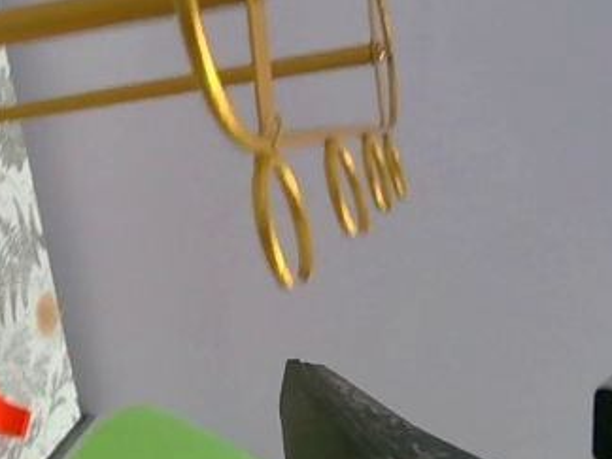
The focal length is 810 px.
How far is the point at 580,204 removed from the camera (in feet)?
2.21

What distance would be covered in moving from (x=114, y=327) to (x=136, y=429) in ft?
1.53

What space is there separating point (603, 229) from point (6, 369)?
0.49 meters

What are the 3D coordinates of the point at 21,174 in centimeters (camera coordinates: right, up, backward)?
(-25.1, 5.0, -69.3)

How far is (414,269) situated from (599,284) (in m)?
0.14

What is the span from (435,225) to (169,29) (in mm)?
272

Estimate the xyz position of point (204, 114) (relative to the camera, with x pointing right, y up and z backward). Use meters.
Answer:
(-0.088, 0.098, -0.697)

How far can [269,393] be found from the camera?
774mm

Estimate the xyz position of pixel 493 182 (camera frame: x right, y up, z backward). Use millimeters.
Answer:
(141, 35, -677)

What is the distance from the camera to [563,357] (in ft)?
2.34

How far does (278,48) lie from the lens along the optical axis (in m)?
0.67

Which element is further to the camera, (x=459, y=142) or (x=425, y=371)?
(x=425, y=371)

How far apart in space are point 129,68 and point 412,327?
1.083 ft

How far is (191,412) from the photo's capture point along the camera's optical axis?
0.80 m

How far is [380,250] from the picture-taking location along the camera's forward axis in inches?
27.96

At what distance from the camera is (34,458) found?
0.70 metres

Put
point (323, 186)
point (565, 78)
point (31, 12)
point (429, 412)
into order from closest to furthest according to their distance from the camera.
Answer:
point (31, 12), point (565, 78), point (323, 186), point (429, 412)

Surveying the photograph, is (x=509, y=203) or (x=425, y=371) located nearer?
(x=509, y=203)

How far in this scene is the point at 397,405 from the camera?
753 mm

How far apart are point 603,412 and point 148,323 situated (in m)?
0.48

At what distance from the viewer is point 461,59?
2.140ft

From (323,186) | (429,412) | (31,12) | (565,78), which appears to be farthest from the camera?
(429,412)

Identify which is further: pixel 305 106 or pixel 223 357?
pixel 223 357
